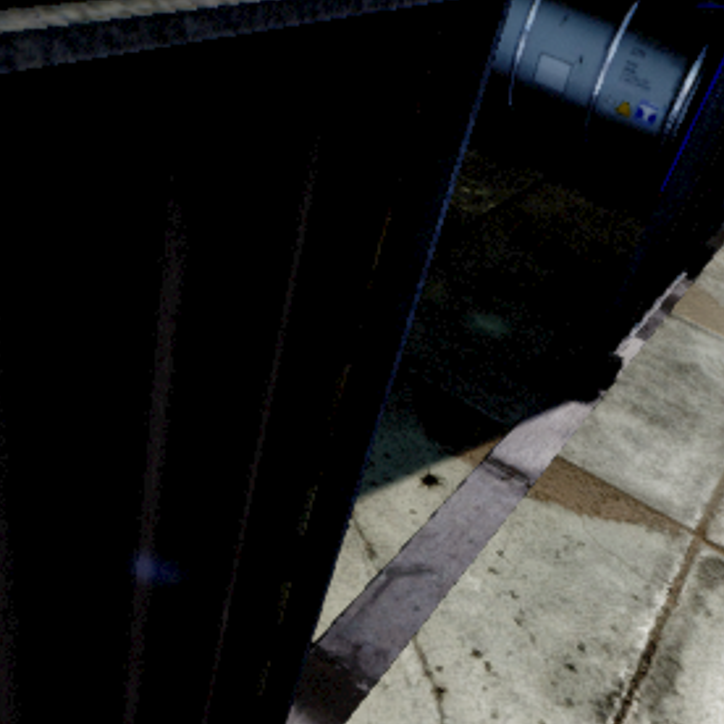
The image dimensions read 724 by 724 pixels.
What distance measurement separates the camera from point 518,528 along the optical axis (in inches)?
279

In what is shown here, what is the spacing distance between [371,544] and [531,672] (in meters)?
1.54

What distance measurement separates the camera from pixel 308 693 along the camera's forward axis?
5.26 meters

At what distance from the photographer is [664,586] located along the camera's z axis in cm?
691

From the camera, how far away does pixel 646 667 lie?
242 inches

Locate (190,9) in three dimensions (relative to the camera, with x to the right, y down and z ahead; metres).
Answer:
(-0.27, -0.54, 1.35)

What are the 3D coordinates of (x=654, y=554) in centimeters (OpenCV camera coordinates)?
(252, 171, 720)

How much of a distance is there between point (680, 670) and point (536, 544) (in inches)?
56.9

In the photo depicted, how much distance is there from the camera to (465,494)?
7.20m

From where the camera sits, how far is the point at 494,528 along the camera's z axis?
6937mm

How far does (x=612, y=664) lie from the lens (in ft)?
20.0

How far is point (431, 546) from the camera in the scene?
6596 millimetres

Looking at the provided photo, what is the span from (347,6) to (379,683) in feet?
15.6

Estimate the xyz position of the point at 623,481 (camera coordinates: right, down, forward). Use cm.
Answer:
(247, 118, 795)

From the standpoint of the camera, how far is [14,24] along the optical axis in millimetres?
1111

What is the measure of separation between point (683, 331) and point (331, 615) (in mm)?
6816
